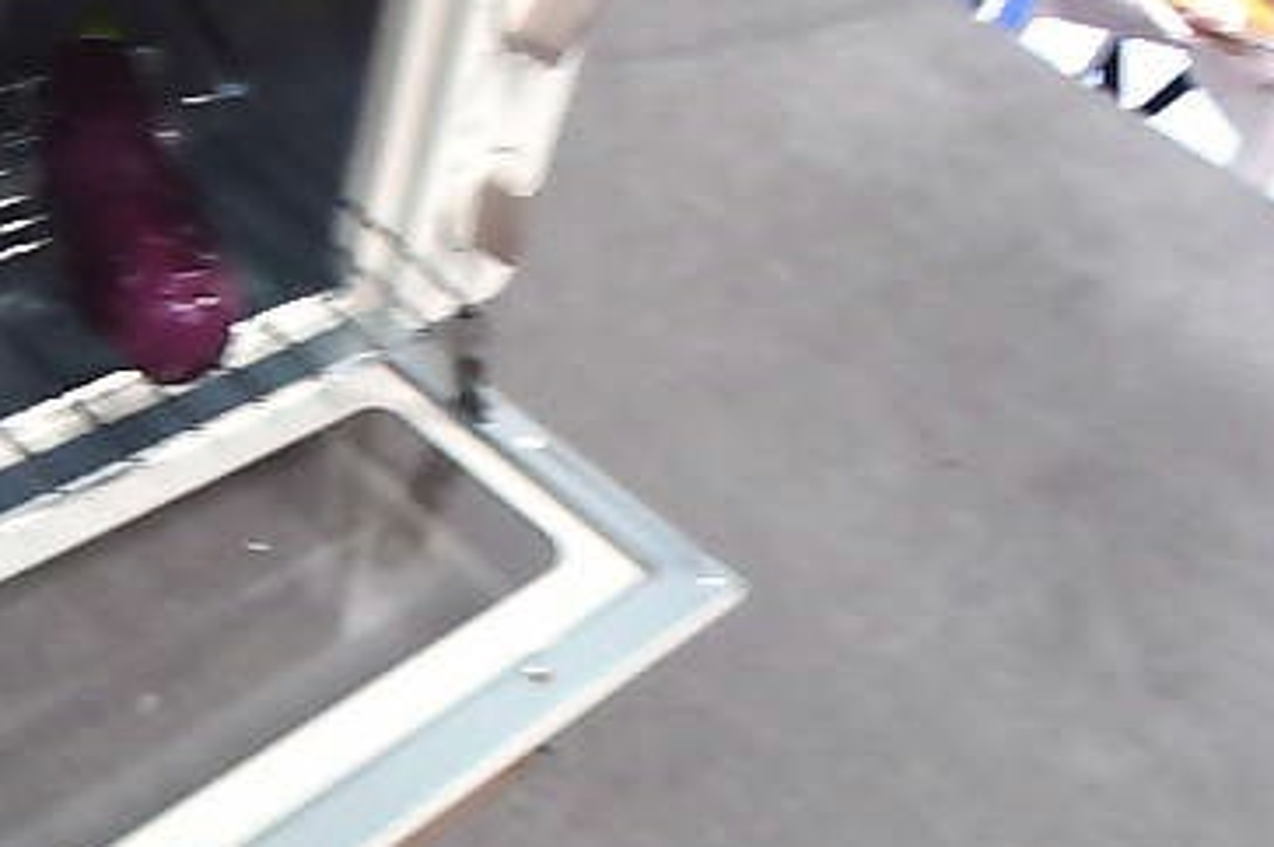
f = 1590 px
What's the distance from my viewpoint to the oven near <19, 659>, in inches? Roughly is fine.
19 in
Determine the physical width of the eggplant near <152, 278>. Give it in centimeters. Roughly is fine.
4 cm
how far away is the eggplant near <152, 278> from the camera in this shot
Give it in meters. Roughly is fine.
0.45 m
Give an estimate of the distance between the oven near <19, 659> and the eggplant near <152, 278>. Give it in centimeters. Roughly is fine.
12 cm
